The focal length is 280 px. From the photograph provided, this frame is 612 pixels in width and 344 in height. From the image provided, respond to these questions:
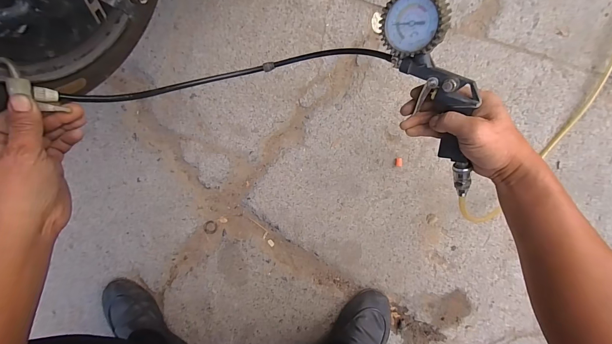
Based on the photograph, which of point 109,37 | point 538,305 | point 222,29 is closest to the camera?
point 538,305

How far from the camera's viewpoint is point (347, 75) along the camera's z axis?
539mm

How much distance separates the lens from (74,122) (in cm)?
31.6

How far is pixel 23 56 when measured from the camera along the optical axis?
0.915ft

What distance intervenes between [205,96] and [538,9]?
636 mm

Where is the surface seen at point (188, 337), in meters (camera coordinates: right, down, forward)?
(-0.251, 0.353, 0.599)

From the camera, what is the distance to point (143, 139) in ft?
1.864

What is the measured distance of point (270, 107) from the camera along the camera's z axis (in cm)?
55.1

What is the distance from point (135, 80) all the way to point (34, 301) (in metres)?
0.433

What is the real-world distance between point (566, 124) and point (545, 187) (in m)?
0.337

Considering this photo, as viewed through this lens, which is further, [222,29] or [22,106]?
[222,29]

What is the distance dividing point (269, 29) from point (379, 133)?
29.0 cm

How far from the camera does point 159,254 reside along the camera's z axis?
58.7 centimetres

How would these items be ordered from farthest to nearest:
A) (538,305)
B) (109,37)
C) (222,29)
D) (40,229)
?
(222,29)
(109,37)
(538,305)
(40,229)

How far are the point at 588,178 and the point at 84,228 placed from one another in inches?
39.36

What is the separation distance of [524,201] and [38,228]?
1.601 ft

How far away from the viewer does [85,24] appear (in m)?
0.308

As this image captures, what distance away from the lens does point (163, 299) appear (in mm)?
599

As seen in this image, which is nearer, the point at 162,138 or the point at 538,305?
the point at 538,305

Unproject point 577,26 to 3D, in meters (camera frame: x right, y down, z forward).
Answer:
(0.487, -0.261, 0.505)

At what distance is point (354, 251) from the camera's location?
56.9 cm

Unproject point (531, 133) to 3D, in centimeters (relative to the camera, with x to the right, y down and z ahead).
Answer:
(42.1, -7.1, 52.5)

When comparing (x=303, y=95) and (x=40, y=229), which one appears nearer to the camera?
(x=40, y=229)
